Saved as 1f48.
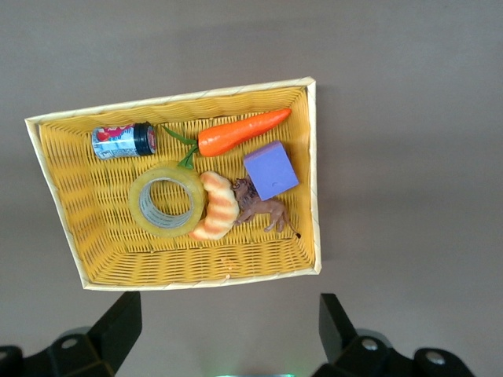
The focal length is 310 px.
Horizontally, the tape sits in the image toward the left.
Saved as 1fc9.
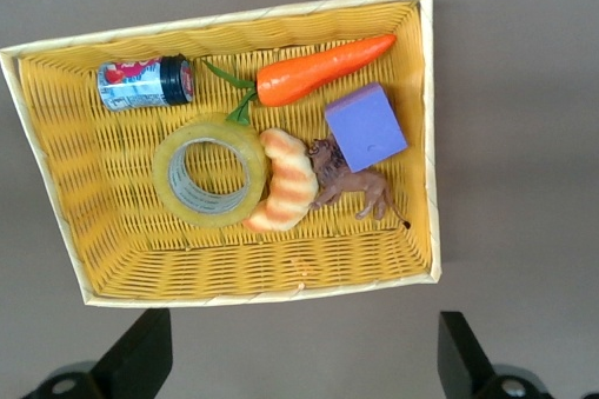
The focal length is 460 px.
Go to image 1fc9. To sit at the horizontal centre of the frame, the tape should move right.
